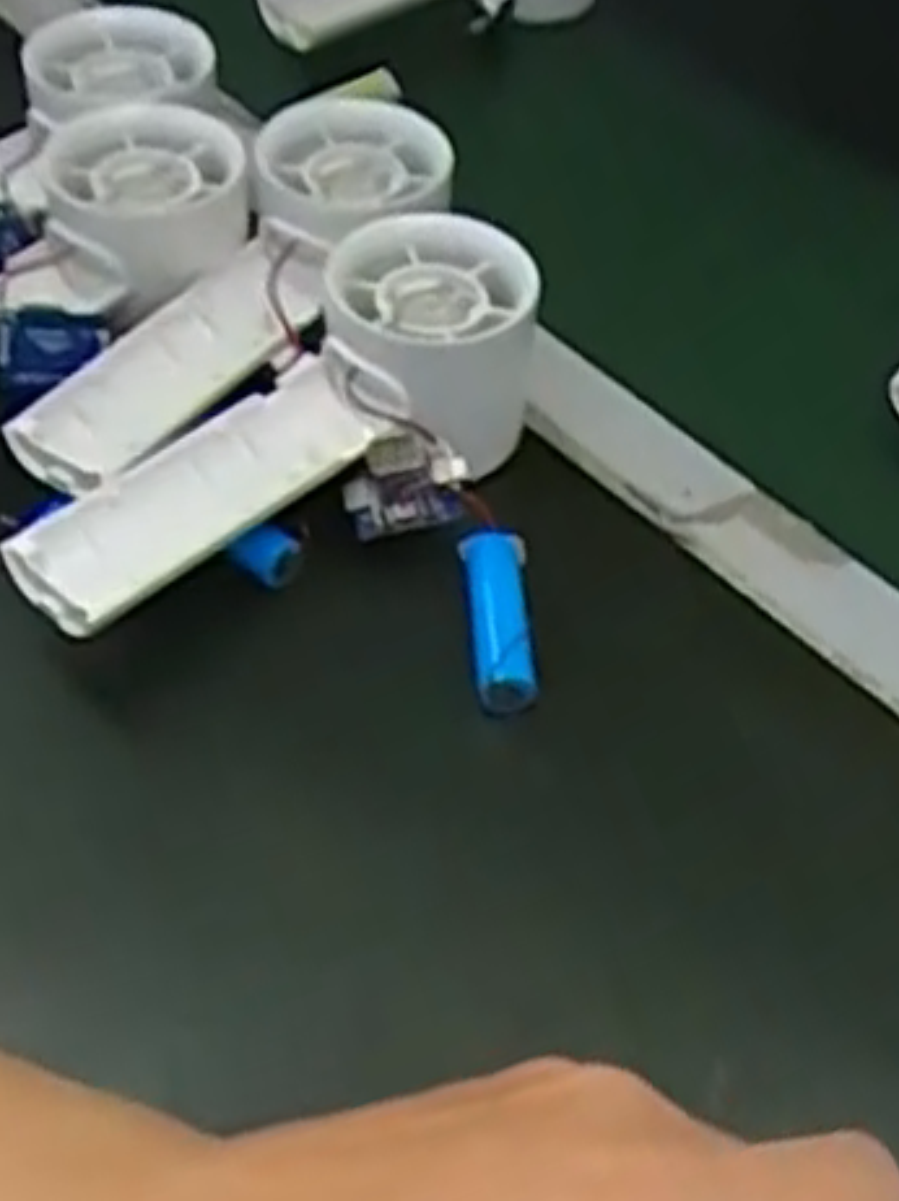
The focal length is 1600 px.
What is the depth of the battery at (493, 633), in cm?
41.1
